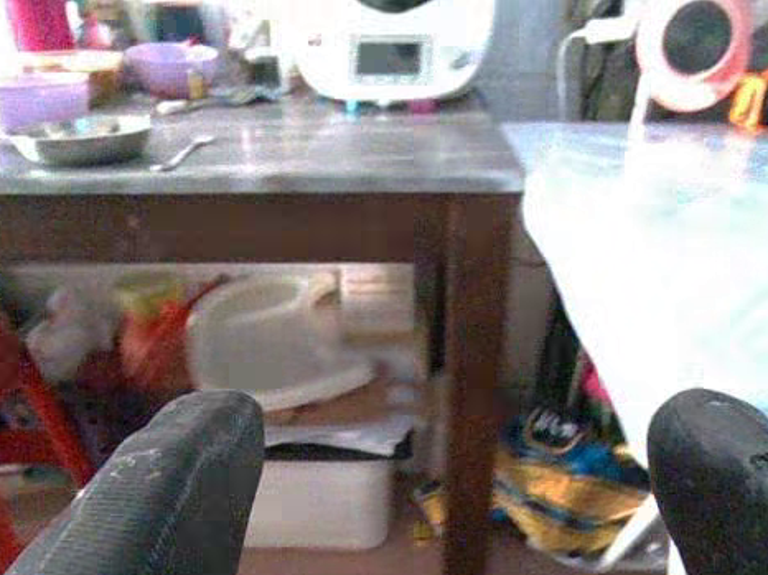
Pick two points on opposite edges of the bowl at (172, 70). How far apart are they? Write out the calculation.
Actual span ≈ 12.0 cm
Edges: (134, 70), (215, 70)
Span in the image = 215 − 134 = 81 px
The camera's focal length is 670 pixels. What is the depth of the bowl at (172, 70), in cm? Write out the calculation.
Distance from the camera = focal length × actual span / span in the image = 670 × 12.0 / 81 = 99.3 cm
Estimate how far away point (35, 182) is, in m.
0.615
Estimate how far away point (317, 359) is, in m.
1.145
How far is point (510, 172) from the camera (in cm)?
61.9
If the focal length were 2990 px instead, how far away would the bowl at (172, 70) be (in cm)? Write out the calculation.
Distance from the camera = focal length × actual span / span in the image = 2990 × 12.0 / 81 = 443.0 cm
